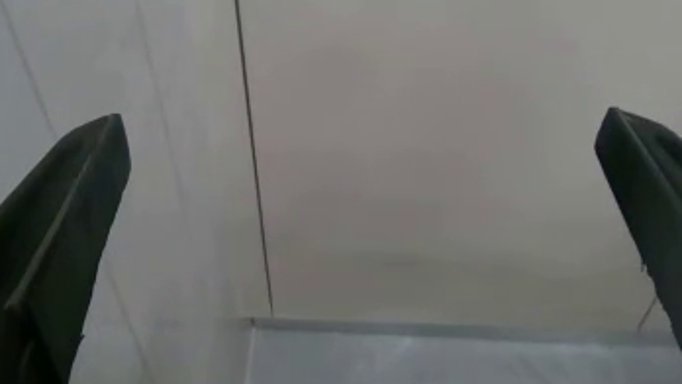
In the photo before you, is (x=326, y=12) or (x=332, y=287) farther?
(x=332, y=287)

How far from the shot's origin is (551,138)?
51.5cm

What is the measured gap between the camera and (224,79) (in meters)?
0.487

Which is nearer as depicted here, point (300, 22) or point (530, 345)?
point (300, 22)

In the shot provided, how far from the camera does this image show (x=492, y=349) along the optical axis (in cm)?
74.8

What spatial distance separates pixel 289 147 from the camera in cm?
53.5

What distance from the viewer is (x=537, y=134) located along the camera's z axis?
512 millimetres

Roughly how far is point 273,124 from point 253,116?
1.7 centimetres

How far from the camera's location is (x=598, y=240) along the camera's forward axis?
608mm

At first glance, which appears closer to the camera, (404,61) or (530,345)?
(404,61)

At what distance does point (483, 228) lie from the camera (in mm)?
600

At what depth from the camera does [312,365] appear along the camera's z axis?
0.729m

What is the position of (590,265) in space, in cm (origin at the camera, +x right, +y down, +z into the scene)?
(24.6, 7.2, 63.8)

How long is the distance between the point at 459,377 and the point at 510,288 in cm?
12.7

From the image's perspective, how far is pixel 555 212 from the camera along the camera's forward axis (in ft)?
1.904

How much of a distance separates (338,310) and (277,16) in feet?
1.232

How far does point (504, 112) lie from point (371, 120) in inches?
4.09

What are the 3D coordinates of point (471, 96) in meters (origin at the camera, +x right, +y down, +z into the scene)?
(0.100, -0.073, 0.488)

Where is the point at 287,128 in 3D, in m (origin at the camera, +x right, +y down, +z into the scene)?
(-0.044, -0.053, 0.519)

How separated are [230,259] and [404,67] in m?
0.277

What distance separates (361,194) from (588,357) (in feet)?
1.211
